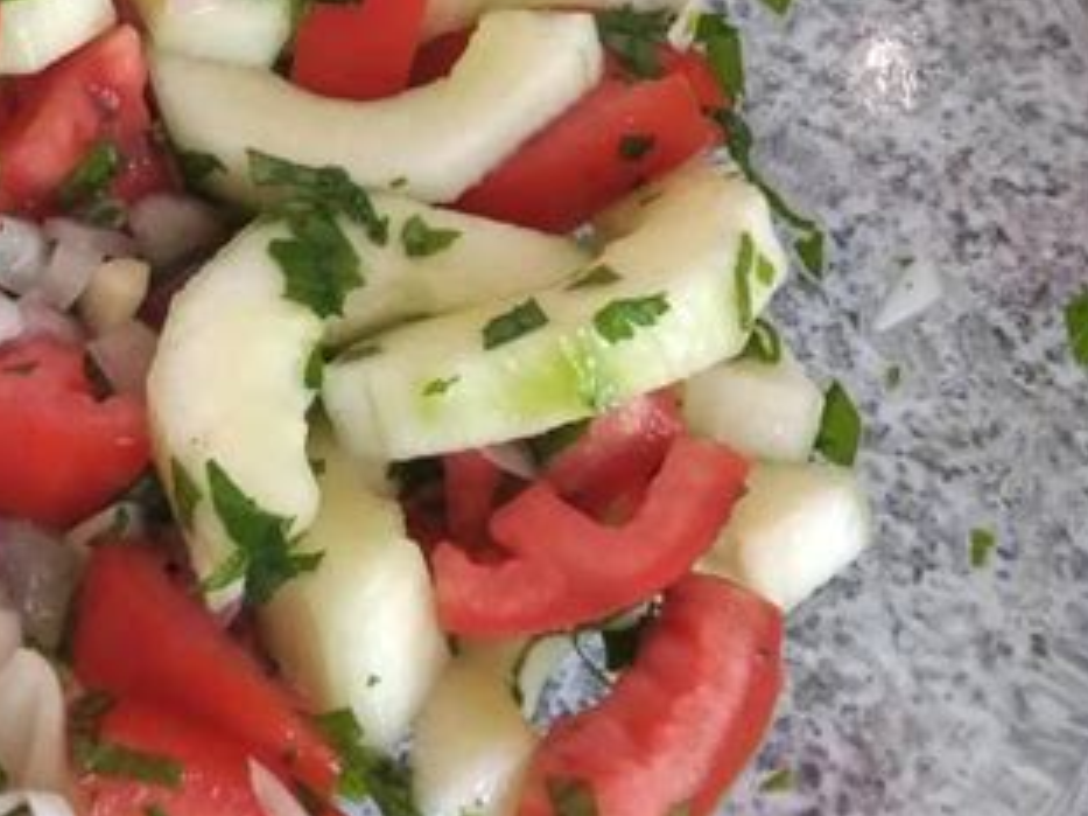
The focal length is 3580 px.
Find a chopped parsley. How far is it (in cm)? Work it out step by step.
Position in the image: (253, 544)
Edges: (208, 464), (278, 590)
Size in pixels = √((278 − 208)² + (590 − 464)²) = 144 px
True size ≈ 1.5 cm
Depth = focal length × true size / size in pixels = 3580 × 1.5 / 144 = 37.3 cm
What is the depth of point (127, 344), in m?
0.383
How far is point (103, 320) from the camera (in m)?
0.386
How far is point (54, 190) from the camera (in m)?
0.389
